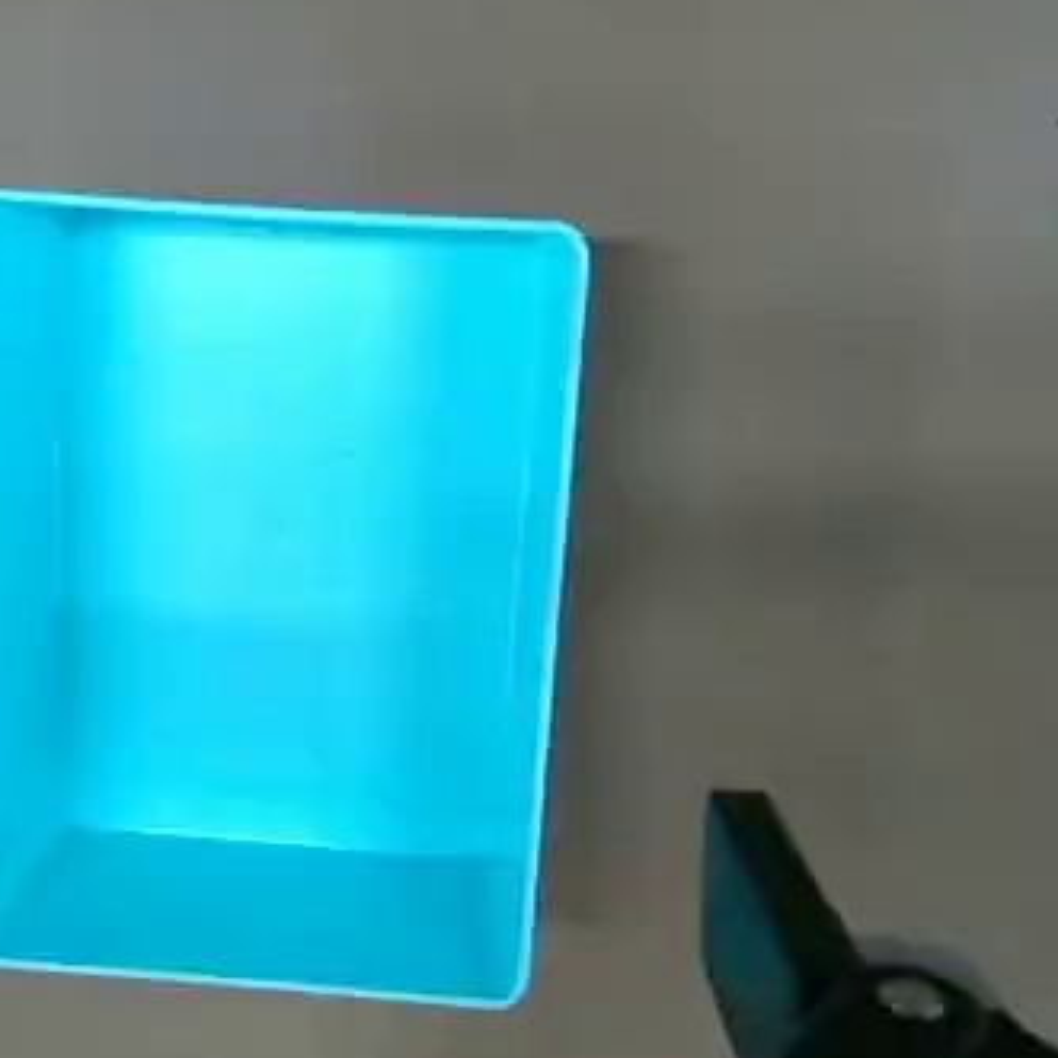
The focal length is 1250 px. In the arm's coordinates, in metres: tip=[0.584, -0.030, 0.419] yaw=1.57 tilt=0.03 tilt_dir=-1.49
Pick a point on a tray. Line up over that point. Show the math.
Tray: pixel (266, 580)
Going straight down, the gripper lands at: (431, 402)
Gap right in the picture ≈ -0.078 m
Gap up in the picture ≈ -0.084 m
Picture right, in the arm's axes = (cos(yaw), sin(yaw)) = (cos(1.57), sin(1.57)) = (0.001, 1.000)
Picture up, in the arm's axes = (-sin(yaw), cos(yaw)) = (-1.000, 0.001)
Move = gap right · picture right + gap up · picture up = -0.078 · (0.001, 1.000) + (-0.084) · (-1.000, 0.001) = (0.084, -0.078) m
Goal = tip + move = (0.584, -0.030) + (0.084, -0.078) = (0.668, -0.108) m
Length of the move = √(0.084² + (-0.078)²) = 0.115 m
Lined up before the move (within 0.02 m)? 0.115 ≥ 0.02, so no
